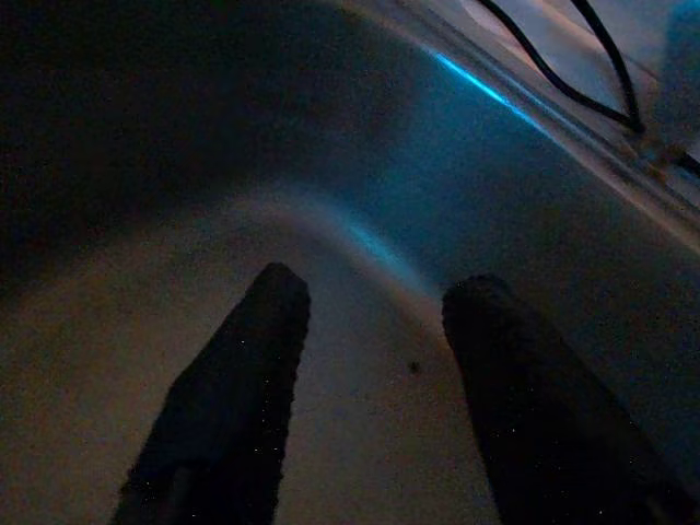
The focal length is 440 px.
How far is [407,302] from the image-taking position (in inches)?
14.00

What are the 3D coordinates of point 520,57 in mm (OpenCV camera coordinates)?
(129, -151, 331)

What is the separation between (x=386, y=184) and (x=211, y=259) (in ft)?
0.460

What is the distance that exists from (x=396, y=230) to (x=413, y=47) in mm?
132

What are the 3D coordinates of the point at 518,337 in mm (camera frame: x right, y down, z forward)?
(29, 14, 74)

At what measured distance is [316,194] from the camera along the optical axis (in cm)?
34.1

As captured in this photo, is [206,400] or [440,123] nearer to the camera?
[206,400]

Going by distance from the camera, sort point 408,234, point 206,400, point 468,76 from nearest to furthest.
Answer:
point 206,400 < point 468,76 < point 408,234

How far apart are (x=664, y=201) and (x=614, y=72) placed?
10.5 centimetres

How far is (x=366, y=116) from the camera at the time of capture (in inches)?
12.03

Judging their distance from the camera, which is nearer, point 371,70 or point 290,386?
point 290,386

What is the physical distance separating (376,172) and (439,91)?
0.073 meters

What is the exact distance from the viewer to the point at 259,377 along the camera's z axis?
0.066m

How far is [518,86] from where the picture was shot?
0.292m

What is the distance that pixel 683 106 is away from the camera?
244mm

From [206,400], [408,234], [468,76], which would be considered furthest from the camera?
[408,234]

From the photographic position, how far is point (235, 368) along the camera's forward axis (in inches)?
2.59

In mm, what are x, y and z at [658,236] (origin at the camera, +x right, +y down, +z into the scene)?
(187, -12, 264)

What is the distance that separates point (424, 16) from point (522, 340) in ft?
0.960

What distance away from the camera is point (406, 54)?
28.4cm

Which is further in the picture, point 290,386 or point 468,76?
point 468,76

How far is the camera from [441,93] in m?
0.290
